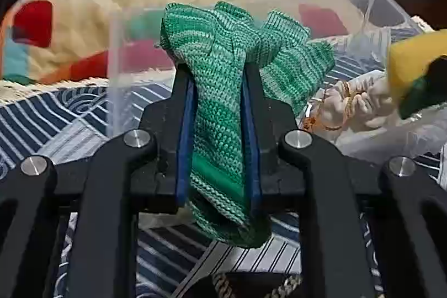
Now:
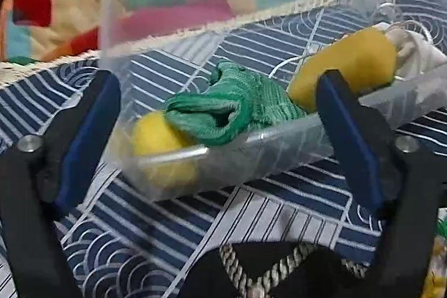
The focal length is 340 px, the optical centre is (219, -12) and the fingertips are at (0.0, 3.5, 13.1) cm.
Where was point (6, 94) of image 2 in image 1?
[6, 112]
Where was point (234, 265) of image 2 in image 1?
[226, 293]
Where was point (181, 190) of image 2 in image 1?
[176, 219]
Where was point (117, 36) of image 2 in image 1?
[122, 65]
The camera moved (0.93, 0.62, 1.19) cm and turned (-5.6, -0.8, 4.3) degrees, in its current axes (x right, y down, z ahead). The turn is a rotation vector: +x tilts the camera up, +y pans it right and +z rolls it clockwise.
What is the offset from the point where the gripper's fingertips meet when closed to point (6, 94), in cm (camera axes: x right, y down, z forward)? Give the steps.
Match in image 1: (6, 112)
Lens distortion: noticeable, but triangulation still works here
Corrected for the turn = (6, 112) rotated by (5.6, 0.8, -4.3) degrees = (27, 89)
Parallax in x = 27 - 6 = 21 px
Pixels from centre = 27 - 219 = -192 px
Depth = (focal length * move right - pixels from centre * move ahead) / parallax = (340 * 0.93 - (-192) * 1.19) / 21 = (316.2 - (-228.48)) / 21 = 544.68 / 21 = 25.9 cm
Right of the camera ~ -19.8 cm
Down from the camera ~ 9.8 cm
Offset = (right, down, depth) - fingertips = (-19.8, 9.8, 25.9) - (0.0, 3.5, 13.1) = (-19.8, 6.3, 12.8) cm
If I closed now, would that point be between the fingertips? no
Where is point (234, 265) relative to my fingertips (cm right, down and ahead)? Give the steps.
Match in image 1: (226, 293)
Lens distortion: too large to triangulate
Depth ~ 12.7 cm
Right of the camera ~ 0.7 cm
Down from the camera ~ 13.8 cm
Offset = (right, down, depth) - fingertips = (0.7, 13.8, 12.7) - (0.0, 3.5, 13.1) = (0.7, 10.3, -0.4) cm
If I closed now, would that point be between the fingertips? no
